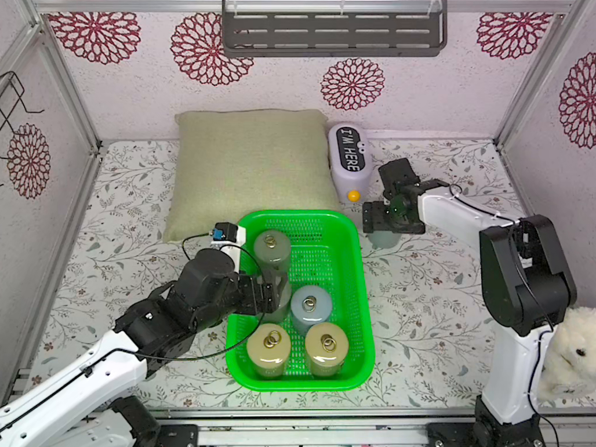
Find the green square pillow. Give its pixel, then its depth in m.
(271, 160), 1.019 m
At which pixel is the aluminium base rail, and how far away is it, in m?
(231, 443), 0.773 m
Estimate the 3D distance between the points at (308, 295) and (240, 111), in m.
0.572
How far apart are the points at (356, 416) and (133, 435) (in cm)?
41.1
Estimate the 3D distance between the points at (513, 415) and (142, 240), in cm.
81.0
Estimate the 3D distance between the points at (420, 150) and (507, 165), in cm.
27.4
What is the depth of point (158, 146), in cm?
123.4
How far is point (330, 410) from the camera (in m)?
0.808
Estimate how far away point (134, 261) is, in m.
0.994
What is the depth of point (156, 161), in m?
1.195
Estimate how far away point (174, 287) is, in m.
0.585
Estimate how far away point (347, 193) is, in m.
1.052
